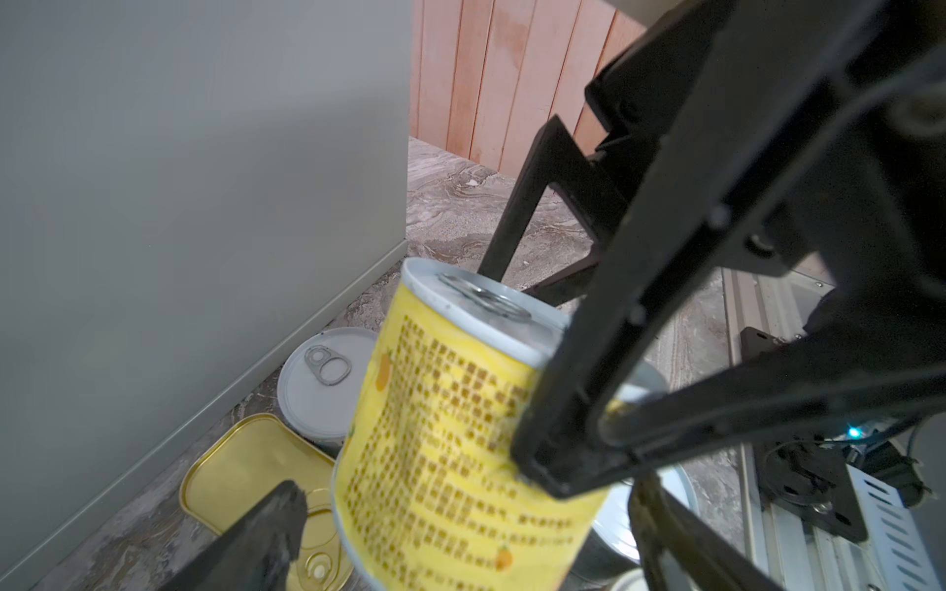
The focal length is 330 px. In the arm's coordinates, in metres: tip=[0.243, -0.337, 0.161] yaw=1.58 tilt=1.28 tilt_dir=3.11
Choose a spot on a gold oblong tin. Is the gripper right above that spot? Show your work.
Gold oblong tin: pixel (261, 454)
Spot straight below the gripper: (460, 496)
Offset right in the picture ~ -0.102 m
Offset up in the picture ~ 0.050 m
Picture right, in the arm's axes = (cos(yaw), sin(yaw)) = (cos(1.58), sin(1.58)) = (-0.009, 1.000)
Picture up, in the arm's axes = (-sin(yaw), cos(yaw)) = (-1.000, -0.009)
Move = offset right * picture right + offset up * picture up = -0.102 * (-0.009, 1.000) + 0.050 * (-1.000, -0.009) = (-0.049, -0.102) m
Target = tip + move = (0.243, -0.337) + (-0.049, -0.102) = (0.194, -0.439) m
Distance to move = sqrt((-0.049)**2 + (-0.102)**2) = 0.113 m
Lined up (within 0.02 m)? 0.113 >= 0.02, so no
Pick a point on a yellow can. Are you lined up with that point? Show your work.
Yellow can: pixel (441, 522)
Spot straight below the gripper: (460, 496)
Offset right in the picture ~ -0.007 m
Offset up in the picture ~ -0.012 m
Picture right, in the arm's axes = (cos(yaw), sin(yaw)) = (cos(1.58), sin(1.58)) = (-0.009, 1.000)
Picture up, in the arm's axes = (-sin(yaw), cos(yaw)) = (-1.000, -0.009)
Move = offset right * picture right + offset up * picture up = -0.007 * (-0.009, 1.000) + (-0.012) * (-1.000, -0.009) = (0.012, -0.007) m
Target = tip + move = (0.243, -0.337) + (0.012, -0.007) = (0.255, -0.344) m
Distance to move = sqrt(0.012**2 + (-0.007)**2) = 0.014 m
Lined up (within 0.02 m)? 0.014 < 0.02, so yes
